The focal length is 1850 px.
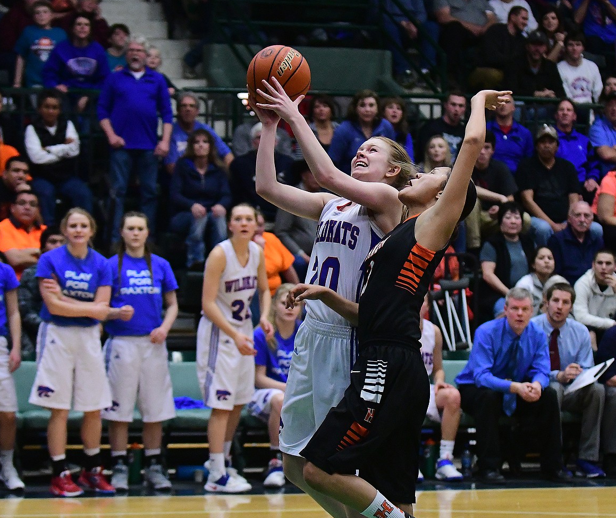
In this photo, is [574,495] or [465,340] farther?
[465,340]

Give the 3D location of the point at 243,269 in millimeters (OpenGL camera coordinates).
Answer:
(-446, -75, -12742)

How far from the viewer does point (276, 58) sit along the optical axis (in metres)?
7.63

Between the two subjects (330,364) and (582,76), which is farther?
(582,76)

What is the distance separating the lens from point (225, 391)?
1230 centimetres

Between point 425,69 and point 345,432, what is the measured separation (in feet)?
51.6

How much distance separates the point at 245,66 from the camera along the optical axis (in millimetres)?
19406

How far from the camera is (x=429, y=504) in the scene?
37.2ft

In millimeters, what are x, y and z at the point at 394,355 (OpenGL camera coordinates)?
(318, -356, -6838)

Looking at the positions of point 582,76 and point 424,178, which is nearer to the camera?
point 424,178

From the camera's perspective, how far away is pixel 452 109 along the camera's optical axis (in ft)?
57.4

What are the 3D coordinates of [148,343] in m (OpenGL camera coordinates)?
(-1.08, -0.57, -12.52)

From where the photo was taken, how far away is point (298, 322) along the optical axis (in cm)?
1363

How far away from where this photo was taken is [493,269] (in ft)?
52.7

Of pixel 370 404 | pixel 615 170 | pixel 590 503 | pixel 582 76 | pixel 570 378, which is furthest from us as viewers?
pixel 582 76

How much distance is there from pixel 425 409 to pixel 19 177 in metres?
8.30

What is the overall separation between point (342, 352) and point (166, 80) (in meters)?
10.8

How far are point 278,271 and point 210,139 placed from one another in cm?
158

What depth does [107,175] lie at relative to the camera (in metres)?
16.7

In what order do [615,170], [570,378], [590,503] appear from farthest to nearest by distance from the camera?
[615,170] > [570,378] > [590,503]

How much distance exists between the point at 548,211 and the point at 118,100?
4.42m

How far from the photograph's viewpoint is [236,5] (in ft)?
66.0

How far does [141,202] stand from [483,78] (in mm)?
5687
